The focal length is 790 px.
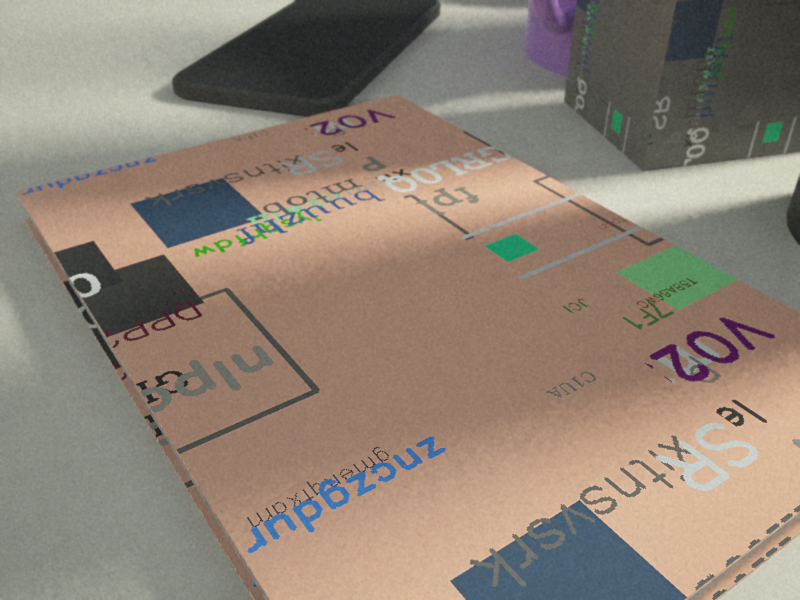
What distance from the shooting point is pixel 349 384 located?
0.171 metres

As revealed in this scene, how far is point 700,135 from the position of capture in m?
0.275

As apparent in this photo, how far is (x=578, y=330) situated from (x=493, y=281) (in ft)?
0.090

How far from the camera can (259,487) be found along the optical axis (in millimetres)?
148

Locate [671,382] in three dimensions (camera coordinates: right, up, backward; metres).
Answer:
(0.059, -0.018, -0.172)

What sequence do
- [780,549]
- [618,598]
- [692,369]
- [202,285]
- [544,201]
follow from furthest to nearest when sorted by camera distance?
[544,201] → [202,285] → [692,369] → [780,549] → [618,598]

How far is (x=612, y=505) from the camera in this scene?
0.144 m

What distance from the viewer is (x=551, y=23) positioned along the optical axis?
32.1 cm

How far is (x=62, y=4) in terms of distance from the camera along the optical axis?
0.449 meters

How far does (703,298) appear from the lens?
0.647 ft

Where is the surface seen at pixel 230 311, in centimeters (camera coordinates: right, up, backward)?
(-4.1, -0.3, -19.3)

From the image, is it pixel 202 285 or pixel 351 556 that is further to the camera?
pixel 202 285

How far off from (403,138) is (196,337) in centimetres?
12.2

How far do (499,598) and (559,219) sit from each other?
127 millimetres

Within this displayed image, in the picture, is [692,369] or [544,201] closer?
[692,369]

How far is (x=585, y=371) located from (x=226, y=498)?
0.267ft

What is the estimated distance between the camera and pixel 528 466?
0.498ft
